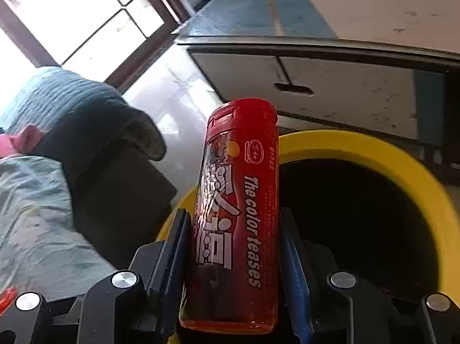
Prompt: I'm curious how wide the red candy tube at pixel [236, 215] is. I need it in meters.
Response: 0.031 meters.

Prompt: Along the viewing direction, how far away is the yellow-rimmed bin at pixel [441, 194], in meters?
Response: 0.204 meters.

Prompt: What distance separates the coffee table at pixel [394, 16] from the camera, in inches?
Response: 19.3 inches.

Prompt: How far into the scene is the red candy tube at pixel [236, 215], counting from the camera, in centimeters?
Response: 10.6 centimeters.

